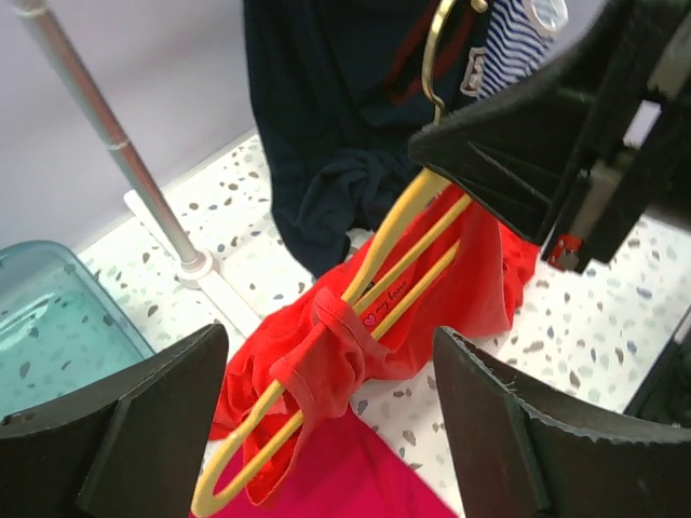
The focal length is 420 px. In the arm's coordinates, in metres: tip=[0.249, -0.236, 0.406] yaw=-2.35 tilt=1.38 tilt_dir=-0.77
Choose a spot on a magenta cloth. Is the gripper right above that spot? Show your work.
Magenta cloth: at (347, 475)
Spot straight below the gripper: (359, 454)
Error right in the picture ≈ -0.015 m
Error up in the picture ≈ -0.022 m
Picture right, in the arm's axes = (cos(yaw), sin(yaw)) = (cos(-2.35), sin(-2.35)) = (-0.703, -0.711)
Picture up, in the arm's axes = (-sin(yaw), cos(yaw)) = (0.711, -0.703)
Move = error right · picture right + error up · picture up = -0.015 · (-0.703, -0.711) + (-0.022) · (0.711, -0.703) = (-0.005, 0.026) m
New position = tip + move = (0.249, -0.236) + (-0.005, 0.026) = (0.244, -0.210) m
Distance to move = √((-0.005)² + 0.026²) = 0.026 m
Lined up (within 0.02 m)? 0.026 ≥ 0.02, so no
